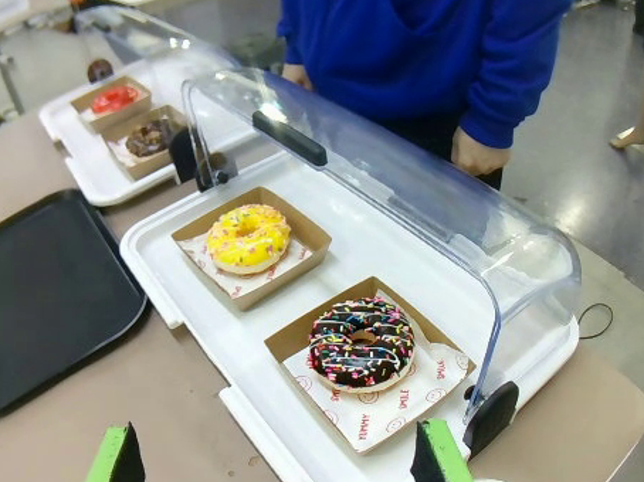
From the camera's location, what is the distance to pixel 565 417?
402 mm

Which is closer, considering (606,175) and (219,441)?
(219,441)

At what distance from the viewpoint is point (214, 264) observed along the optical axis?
0.550 m

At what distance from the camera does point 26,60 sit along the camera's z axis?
357.3 cm

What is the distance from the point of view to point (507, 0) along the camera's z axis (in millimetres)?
557

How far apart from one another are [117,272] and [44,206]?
0.765 feet

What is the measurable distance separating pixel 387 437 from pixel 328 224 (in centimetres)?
28.9

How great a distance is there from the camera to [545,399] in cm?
41.8

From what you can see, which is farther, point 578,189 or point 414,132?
point 578,189

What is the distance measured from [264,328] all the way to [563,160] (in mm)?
1942

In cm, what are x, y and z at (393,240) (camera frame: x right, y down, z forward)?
(8.2, -0.1, 58.2)

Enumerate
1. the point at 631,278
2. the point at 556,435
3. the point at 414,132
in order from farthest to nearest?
the point at 631,278, the point at 414,132, the point at 556,435

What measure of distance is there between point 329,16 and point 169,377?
0.525 m

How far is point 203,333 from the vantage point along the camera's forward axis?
49.9cm

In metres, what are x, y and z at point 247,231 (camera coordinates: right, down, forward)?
(-0.083, -0.011, 0.571)

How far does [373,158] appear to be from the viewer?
391 millimetres

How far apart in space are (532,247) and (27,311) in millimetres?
556

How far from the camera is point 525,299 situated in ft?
0.974

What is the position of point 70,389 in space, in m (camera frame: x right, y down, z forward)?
(-0.259, 0.150, 0.467)

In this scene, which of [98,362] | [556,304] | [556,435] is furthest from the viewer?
[98,362]

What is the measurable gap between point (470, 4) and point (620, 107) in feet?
7.561

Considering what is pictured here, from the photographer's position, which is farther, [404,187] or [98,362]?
[98,362]

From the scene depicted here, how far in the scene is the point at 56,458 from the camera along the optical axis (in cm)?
41.0
